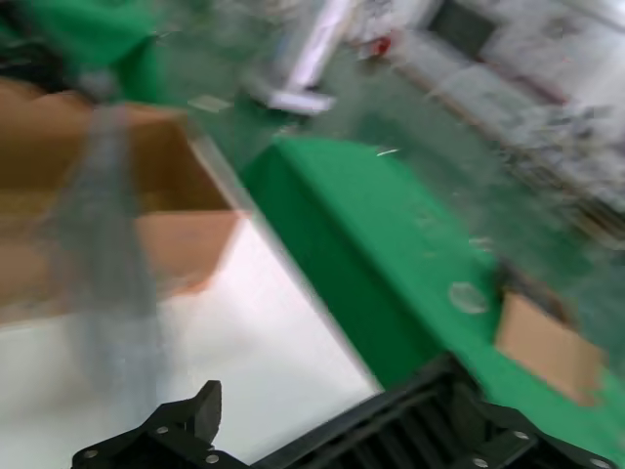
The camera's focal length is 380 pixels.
**Is the spot at pixel <207, 136> more remote from the camera than the spot at pixel <375, 298>?**
Yes.

**Along the camera's depth axis, how much farther is the spot at pixel <512, 37> than the spot at pixel <310, 104>? A rough figure will do. Say it as you would aloud.**
Two hundred seventy-seven centimetres.

**I need to know: is the spot at pixel <479, 48> nearer the camera than the spot at pixel <541, 407> is?**
No.

**Estimate the real-world distance between the spot at pixel <207, 136> and the spot at pixel <494, 83>. A rough figure will do. Say it as you would aloud.**
Five hundred sixty centimetres.

**Tell me how far into the scene the spot at pixel <494, 83> sits, measured from the camera. A rough figure will do. Say it as you would aloud.**
Six hundred twenty-five centimetres.

